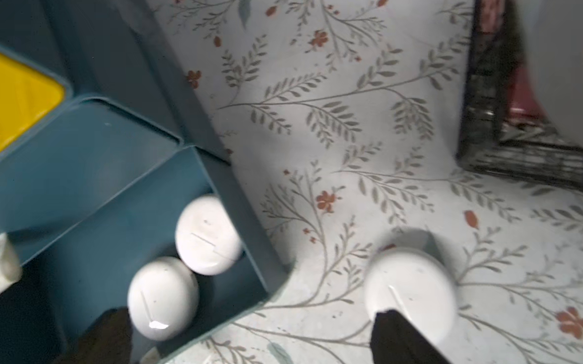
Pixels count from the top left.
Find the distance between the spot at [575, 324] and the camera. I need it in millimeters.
201 mm
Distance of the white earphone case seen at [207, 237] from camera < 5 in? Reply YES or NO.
NO
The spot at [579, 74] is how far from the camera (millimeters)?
114 mm
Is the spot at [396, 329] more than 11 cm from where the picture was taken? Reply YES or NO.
NO
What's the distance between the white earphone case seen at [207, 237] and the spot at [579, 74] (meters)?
0.193 m
